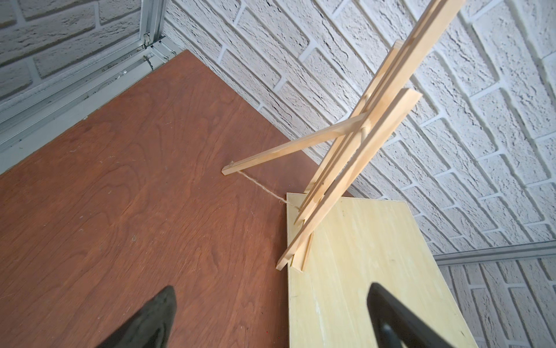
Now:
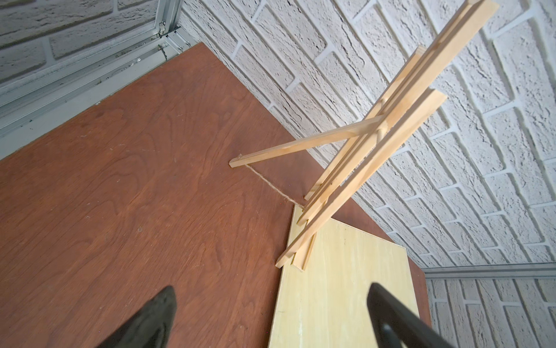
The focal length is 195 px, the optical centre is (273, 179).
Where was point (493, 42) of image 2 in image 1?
[473, 25]
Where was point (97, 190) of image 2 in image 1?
[89, 203]
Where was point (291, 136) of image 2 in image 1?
[283, 135]
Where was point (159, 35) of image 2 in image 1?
[144, 46]
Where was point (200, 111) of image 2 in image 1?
[189, 118]
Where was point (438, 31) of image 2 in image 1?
[416, 20]
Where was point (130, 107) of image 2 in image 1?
[118, 119]
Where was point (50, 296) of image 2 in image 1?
[48, 310]
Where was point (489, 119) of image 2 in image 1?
[477, 101]
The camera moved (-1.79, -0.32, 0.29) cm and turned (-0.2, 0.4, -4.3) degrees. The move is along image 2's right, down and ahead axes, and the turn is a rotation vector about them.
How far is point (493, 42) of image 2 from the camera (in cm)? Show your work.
In image 1: (473, 25)
Lens distortion: small, but non-square pixels can throw off triangulation
Depth ≈ 32.4 cm
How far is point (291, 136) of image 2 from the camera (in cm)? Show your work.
In image 1: (283, 135)
Lens distortion: small
With the camera's turn undone = (283, 135) rotated by (0.2, -0.4, 4.3) degrees = (285, 135)
Shift in x = 285 − 291 = -6 px, too small to triangulate
Depth ≈ 54.8 cm
